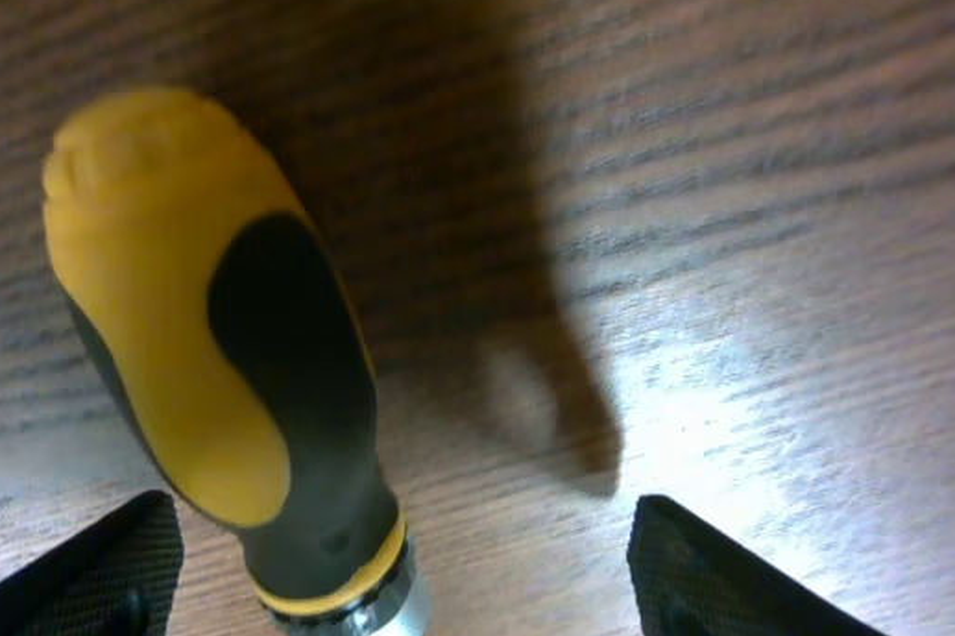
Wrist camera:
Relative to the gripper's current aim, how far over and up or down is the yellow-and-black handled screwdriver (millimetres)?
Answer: left: 19 mm, up: 39 mm
